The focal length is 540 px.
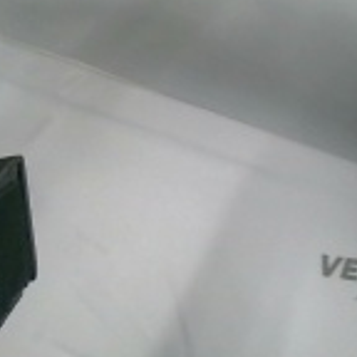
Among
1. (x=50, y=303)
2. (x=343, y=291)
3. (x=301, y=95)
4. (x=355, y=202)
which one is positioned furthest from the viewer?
(x=301, y=95)

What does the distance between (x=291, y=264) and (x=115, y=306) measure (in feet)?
0.217

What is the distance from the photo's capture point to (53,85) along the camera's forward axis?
22.9 centimetres

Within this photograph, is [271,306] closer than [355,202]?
Yes

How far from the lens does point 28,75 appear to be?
9.00 inches

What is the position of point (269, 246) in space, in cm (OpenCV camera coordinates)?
(3.5, 2.6, 20.4)

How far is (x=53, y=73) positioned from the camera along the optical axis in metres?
0.233

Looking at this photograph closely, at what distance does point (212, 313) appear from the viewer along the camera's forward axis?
0.606 ft

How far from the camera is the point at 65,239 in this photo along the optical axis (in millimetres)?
190

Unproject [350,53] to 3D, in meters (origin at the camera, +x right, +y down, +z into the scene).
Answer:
(0.096, -0.069, 0.286)

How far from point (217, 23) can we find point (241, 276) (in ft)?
0.464

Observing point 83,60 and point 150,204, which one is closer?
point 150,204

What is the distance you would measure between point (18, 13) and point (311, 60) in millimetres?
144

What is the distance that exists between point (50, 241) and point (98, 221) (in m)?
0.017

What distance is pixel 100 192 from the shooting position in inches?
8.01

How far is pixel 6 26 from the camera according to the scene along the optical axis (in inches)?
9.57

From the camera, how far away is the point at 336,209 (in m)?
0.220
